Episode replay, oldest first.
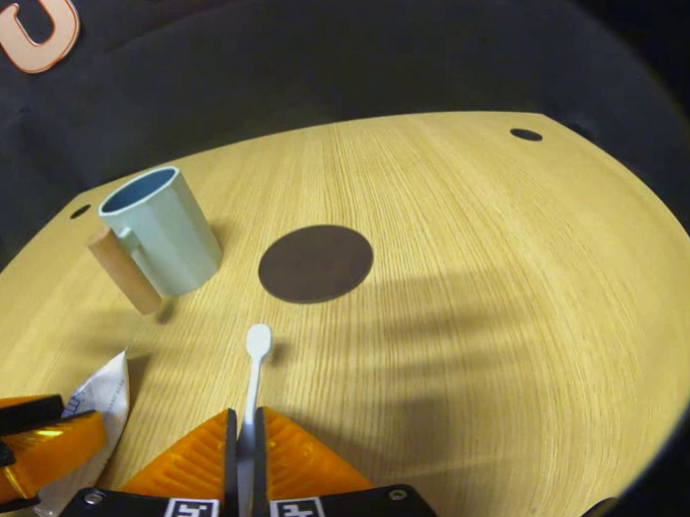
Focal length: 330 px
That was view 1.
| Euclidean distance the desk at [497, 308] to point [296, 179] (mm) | 294 |
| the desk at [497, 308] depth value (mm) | 198 |
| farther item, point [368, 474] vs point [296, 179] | point [296, 179] |
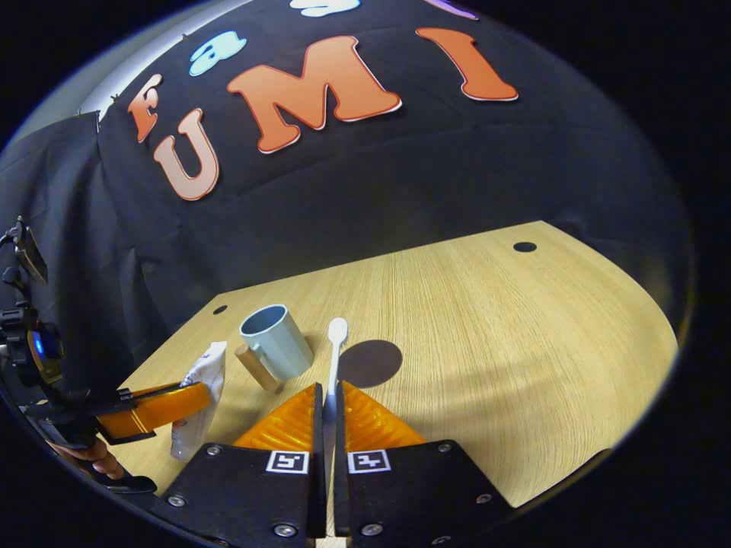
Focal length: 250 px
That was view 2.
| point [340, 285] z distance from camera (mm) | 561 |
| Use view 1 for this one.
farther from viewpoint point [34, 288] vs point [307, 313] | point [34, 288] |
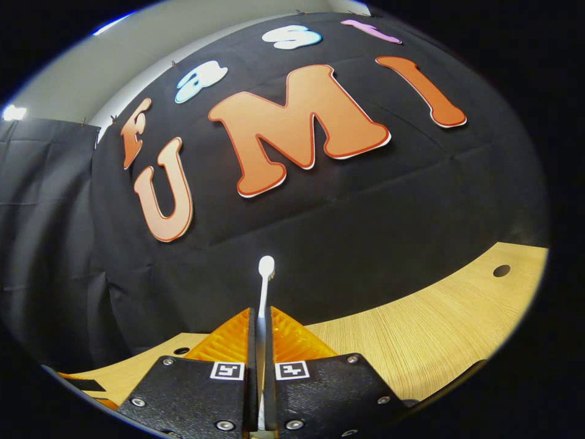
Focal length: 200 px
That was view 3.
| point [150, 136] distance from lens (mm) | 499 |
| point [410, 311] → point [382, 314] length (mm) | 70 |
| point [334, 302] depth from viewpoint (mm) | 409 |
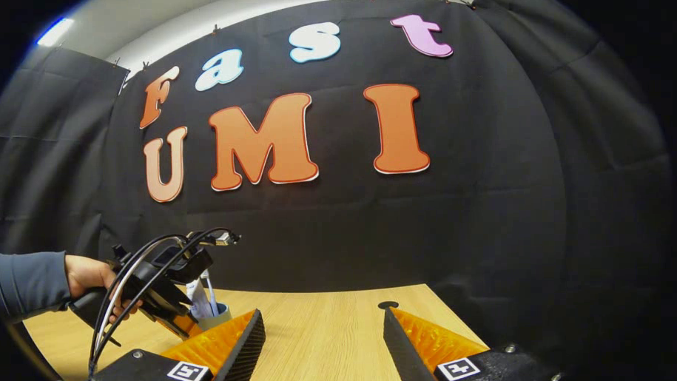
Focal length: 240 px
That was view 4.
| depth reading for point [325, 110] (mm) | 636 |
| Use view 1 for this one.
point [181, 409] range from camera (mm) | 159 |
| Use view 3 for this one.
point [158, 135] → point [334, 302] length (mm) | 772 |
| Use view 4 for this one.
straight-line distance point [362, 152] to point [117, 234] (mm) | 1161 |
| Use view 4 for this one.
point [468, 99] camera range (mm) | 565 |
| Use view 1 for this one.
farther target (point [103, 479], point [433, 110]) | point [433, 110] |
